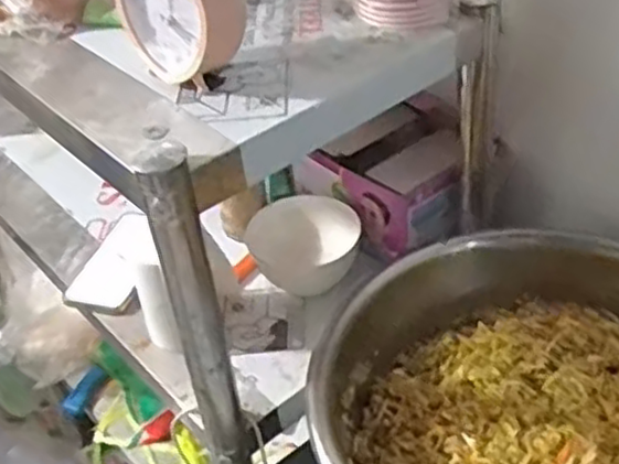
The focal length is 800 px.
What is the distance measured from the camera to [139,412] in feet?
3.950

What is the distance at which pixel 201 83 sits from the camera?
64.7 cm

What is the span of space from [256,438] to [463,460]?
0.212 meters

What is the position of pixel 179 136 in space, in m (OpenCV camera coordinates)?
(-0.102, -0.075, 0.622)

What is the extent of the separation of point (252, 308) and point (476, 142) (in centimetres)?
30.1

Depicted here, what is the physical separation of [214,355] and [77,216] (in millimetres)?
452

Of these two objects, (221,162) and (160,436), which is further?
(160,436)

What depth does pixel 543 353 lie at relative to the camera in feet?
2.404

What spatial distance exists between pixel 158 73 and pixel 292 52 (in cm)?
11.8

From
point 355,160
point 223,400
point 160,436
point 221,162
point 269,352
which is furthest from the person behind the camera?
point 160,436

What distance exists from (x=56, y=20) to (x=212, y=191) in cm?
30.5

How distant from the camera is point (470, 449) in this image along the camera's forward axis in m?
0.660

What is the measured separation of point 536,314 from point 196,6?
43.1cm

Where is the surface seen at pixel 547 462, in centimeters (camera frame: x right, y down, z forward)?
(18.7, 18.1, 63.4)

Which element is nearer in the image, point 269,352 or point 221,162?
point 221,162

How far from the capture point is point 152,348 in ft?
2.798

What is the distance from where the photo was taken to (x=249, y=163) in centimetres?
60.3

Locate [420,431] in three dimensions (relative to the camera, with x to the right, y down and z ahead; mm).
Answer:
(96, 172, 695)

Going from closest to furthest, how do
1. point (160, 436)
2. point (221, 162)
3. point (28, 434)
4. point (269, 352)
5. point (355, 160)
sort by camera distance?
point (221, 162) < point (269, 352) < point (355, 160) < point (160, 436) < point (28, 434)

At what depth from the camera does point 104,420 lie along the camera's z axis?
1236mm

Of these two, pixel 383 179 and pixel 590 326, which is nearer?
pixel 590 326

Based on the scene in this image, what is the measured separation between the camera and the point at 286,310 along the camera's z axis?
877 millimetres

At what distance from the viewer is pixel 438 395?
0.712m
